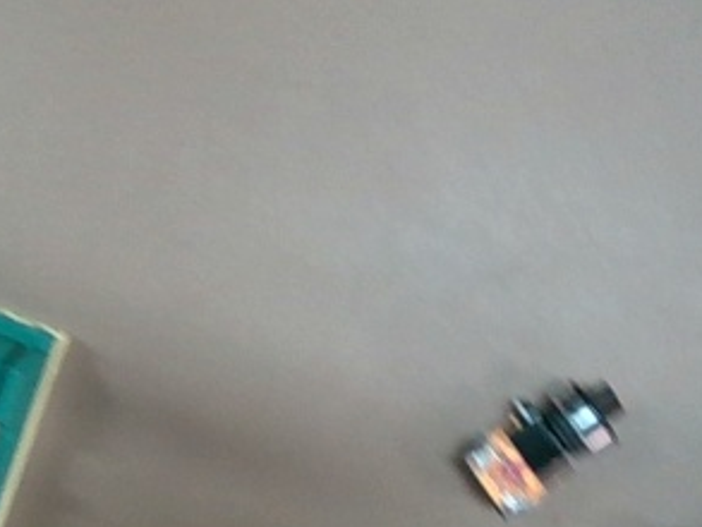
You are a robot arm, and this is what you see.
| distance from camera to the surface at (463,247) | 47.8 cm |
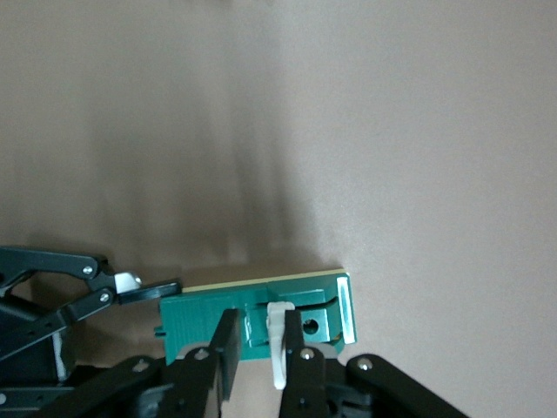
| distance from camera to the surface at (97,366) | 23.4 cm |
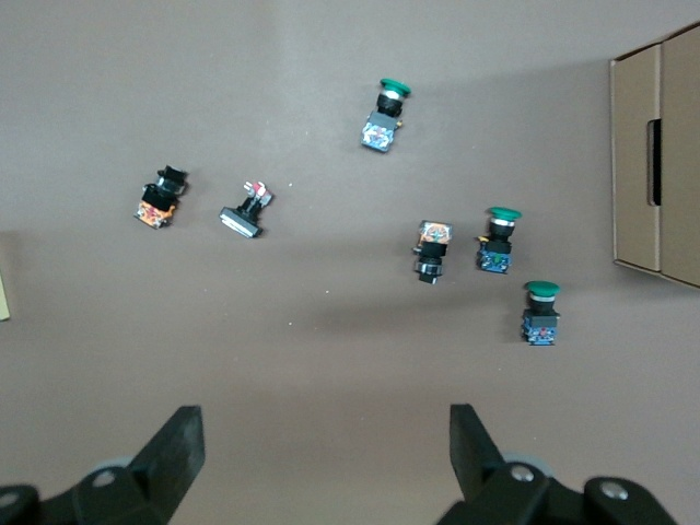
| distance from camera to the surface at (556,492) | 10.2 cm |
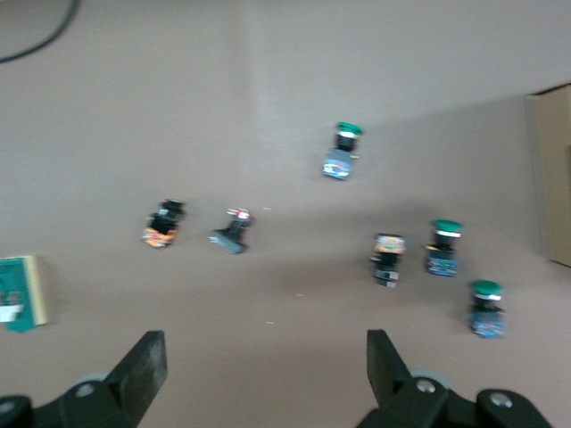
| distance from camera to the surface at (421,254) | 51.8 cm |
